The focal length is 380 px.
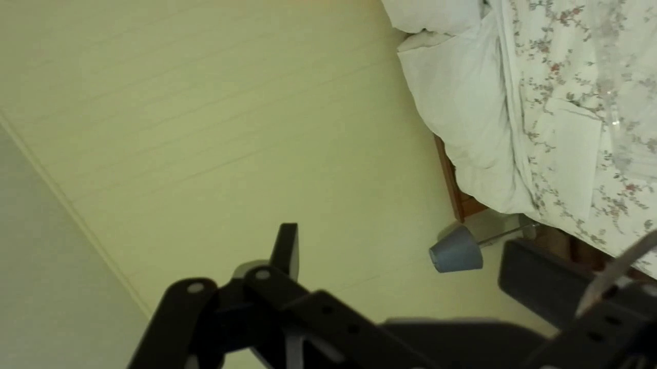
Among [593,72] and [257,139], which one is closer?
[593,72]

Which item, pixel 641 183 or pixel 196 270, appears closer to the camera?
pixel 641 183

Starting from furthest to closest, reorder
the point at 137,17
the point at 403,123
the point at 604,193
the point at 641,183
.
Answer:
the point at 403,123 > the point at 137,17 > the point at 604,193 > the point at 641,183

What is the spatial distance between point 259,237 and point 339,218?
14.28 inches

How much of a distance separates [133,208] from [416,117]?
1216 mm

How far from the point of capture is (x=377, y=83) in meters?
1.485

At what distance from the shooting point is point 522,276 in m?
0.142

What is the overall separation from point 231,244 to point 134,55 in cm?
82.8

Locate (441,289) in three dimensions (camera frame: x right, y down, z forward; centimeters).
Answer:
(55.8, 51.8, 190.3)

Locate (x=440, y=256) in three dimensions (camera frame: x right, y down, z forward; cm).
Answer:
(47.2, 29.8, 162.5)

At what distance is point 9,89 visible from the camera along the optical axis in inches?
52.33

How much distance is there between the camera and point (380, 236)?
173.3 cm

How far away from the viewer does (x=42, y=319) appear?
47.99 inches

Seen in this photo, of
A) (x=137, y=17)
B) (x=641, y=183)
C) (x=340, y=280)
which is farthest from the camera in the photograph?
(x=340, y=280)

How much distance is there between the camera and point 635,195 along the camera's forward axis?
77.1cm

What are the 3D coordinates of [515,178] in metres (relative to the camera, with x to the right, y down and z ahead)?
(0.565, -0.028, 1.157)

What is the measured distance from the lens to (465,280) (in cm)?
190.5

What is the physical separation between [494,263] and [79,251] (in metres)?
1.843

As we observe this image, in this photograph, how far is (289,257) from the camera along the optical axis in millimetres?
129

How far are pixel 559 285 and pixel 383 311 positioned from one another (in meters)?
1.885

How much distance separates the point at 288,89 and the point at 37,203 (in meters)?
1.000

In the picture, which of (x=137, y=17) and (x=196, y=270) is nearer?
(x=137, y=17)

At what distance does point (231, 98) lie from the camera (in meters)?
1.443
